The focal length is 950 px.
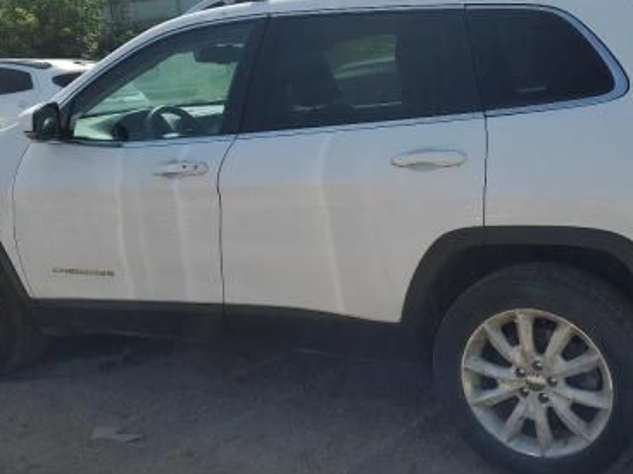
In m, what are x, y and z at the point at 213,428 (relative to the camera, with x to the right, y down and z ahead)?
(-0.46, 0.85, 4.31)

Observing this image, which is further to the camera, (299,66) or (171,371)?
(171,371)

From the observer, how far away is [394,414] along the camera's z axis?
14.1 ft

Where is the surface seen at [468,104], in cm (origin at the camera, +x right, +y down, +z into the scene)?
(56, -49, 350)

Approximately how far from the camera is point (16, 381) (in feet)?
16.6

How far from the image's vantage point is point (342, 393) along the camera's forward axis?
4.56 m

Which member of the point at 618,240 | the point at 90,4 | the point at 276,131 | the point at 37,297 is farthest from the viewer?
the point at 90,4

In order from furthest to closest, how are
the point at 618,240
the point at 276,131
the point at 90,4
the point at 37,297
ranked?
the point at 90,4
the point at 37,297
the point at 276,131
the point at 618,240

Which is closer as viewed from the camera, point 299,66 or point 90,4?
point 299,66

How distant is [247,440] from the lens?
4160 mm

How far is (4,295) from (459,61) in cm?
271

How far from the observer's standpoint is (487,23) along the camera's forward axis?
11.6 feet

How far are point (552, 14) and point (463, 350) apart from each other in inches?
50.5

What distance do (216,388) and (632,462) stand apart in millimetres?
2067

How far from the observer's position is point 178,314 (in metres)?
4.33

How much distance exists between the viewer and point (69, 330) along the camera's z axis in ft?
15.8

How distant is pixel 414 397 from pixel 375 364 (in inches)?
18.1

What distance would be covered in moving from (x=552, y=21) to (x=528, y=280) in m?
0.94

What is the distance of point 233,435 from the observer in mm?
4224

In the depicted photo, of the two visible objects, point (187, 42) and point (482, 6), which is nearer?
point (482, 6)

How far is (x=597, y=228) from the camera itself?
125 inches

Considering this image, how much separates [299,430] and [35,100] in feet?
33.3

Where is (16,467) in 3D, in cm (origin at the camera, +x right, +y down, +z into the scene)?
(-125, 96, 410)
